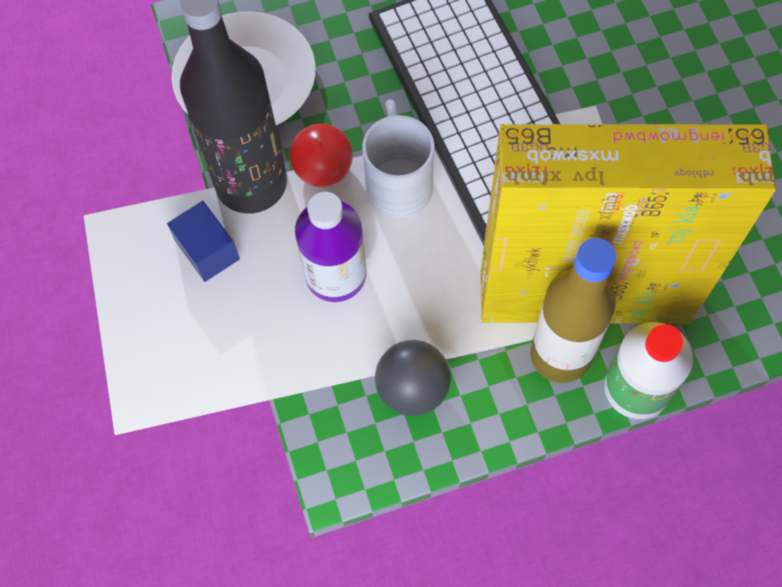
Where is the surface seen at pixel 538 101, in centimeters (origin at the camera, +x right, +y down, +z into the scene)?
(15.5, -20.1, 117.8)

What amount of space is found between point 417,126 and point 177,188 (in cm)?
119.9

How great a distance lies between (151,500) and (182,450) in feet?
0.334

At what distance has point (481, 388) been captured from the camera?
1.077 meters

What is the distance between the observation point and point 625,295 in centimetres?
103.0

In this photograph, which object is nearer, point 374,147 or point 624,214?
point 624,214

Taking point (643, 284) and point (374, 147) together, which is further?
point (374, 147)

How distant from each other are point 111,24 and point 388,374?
159.7 centimetres

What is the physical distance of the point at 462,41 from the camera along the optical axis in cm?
120.5

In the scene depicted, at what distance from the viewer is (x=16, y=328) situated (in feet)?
6.895

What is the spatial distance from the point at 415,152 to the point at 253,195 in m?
0.170

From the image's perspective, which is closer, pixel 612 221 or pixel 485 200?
pixel 612 221

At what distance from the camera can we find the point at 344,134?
3.728ft

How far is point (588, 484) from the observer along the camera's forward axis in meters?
1.968

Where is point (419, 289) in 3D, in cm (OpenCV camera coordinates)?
(2.8, -0.4, 111.6)

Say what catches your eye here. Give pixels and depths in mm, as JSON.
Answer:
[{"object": "bottle", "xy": [575, 315], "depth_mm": 933}, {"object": "keyboard", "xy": [462, 86], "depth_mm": 1184}]

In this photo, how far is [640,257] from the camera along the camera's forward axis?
0.951m

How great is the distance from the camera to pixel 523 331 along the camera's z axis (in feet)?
3.598
